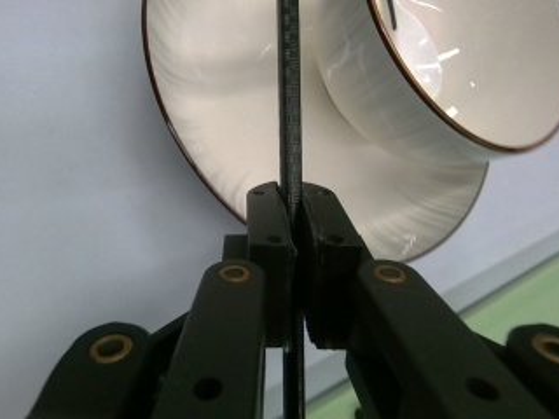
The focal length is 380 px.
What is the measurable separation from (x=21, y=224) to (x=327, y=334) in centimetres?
11.7

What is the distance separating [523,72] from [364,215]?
95 mm

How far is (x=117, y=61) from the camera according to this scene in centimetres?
15.6

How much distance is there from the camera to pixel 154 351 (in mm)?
61

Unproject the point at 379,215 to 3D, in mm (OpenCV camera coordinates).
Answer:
(49, 3, 190)

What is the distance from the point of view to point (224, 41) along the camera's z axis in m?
0.169

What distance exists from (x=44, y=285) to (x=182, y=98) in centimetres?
8.8

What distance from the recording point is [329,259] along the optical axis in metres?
0.079

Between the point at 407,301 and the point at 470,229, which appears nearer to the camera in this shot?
the point at 407,301

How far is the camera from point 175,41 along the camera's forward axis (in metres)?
0.150

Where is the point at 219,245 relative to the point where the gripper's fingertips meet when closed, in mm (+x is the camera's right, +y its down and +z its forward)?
(-27, 13, 51)

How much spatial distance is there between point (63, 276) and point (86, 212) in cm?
2.6

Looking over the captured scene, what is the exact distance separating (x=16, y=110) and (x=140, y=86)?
1.91 inches

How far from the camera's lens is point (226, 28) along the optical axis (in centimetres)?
17.0

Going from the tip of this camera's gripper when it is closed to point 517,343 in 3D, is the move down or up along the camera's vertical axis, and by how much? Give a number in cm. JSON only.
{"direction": "down", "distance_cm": 1.9}

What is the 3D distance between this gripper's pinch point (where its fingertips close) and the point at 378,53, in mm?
61

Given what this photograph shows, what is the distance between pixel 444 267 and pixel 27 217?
209mm

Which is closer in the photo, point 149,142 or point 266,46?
point 149,142

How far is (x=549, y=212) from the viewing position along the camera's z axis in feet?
0.903

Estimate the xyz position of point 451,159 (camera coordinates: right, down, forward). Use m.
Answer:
(0.065, -0.019, 0.150)

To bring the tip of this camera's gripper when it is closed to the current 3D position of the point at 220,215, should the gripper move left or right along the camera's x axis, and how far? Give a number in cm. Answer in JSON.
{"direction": "left", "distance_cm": 2.7}

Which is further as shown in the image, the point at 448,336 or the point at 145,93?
the point at 145,93

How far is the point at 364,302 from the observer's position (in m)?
0.071

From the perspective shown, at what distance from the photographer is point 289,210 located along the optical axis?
3.87 inches

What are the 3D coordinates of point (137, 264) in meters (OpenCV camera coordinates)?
(-0.057, 0.022, 0.147)

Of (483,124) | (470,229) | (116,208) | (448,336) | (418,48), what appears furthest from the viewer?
(470,229)

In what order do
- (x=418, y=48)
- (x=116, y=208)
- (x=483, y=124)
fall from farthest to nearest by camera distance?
(x=418, y=48), (x=483, y=124), (x=116, y=208)
